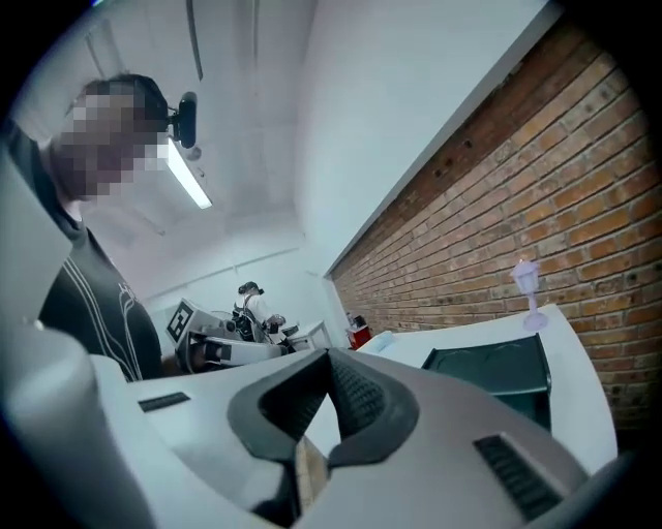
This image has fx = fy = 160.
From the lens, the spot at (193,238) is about 2219 mm away.
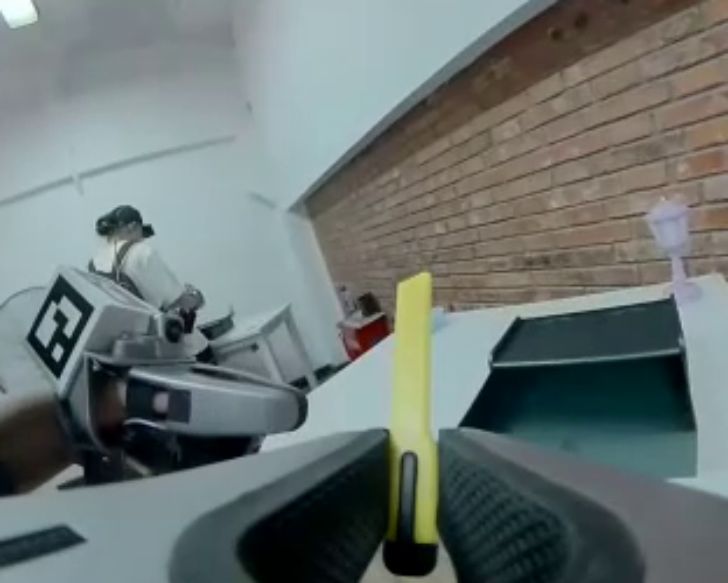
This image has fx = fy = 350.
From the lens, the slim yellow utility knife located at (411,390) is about 116 mm away.
